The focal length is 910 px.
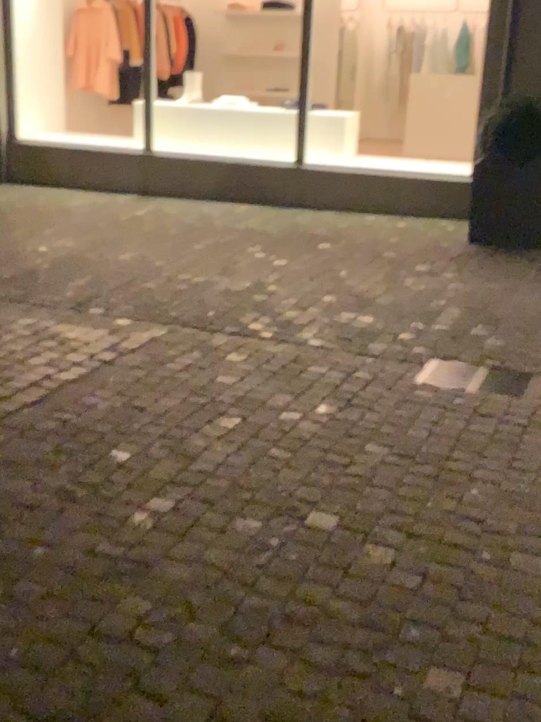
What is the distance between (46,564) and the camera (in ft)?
8.38

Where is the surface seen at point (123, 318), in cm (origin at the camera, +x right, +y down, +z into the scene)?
(-79, -23, 483)

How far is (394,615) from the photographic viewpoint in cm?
238

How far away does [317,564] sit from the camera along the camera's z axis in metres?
2.59

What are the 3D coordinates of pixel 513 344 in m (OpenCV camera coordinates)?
(1.22, -0.09, 4.61)

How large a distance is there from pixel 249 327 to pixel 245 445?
1.50 m

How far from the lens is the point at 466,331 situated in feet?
15.8

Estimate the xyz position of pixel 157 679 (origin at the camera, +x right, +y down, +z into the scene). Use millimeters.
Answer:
(-262, 730, 2131)

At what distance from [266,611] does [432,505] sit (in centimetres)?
79

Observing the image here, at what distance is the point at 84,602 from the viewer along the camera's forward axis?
2392mm

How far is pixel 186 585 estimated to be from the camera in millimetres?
2476

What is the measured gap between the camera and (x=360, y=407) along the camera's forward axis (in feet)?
12.3

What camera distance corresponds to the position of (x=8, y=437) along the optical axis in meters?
3.35

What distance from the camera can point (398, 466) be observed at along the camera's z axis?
10.5ft
